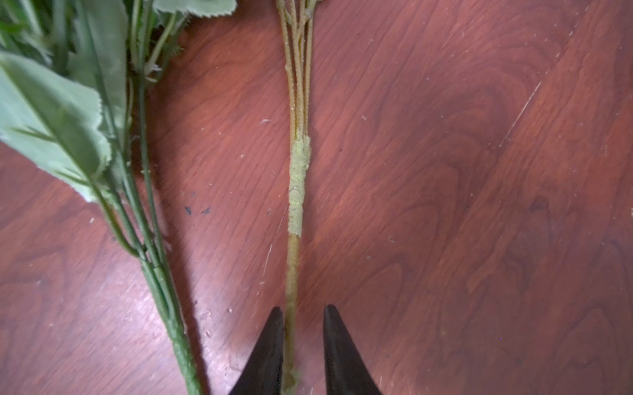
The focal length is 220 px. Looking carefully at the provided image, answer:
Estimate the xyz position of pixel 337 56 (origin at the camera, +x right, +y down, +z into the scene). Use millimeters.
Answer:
(19, -72, 125)

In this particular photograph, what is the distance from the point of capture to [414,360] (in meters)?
0.122

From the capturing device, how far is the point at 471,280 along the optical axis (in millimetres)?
129

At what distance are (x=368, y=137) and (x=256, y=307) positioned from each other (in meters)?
0.104

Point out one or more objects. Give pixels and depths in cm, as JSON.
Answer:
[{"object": "table", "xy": [445, 205], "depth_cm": 13.0}]

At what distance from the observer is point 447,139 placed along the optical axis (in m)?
0.132

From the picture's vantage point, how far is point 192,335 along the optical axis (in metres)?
0.108

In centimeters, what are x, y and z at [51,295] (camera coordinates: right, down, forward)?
(-11.4, 4.4, 10.1)

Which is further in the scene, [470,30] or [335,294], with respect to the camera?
[470,30]

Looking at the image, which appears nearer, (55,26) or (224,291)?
(55,26)

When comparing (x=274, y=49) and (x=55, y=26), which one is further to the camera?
(x=274, y=49)

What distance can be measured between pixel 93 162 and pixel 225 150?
0.166ft

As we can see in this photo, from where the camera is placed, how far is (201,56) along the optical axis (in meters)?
0.115

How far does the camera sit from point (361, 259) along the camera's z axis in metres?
0.121

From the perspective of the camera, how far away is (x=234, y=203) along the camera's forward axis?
0.372 ft

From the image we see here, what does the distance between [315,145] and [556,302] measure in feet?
0.569

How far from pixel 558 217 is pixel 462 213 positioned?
0.068 meters

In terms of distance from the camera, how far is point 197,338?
0.354 ft
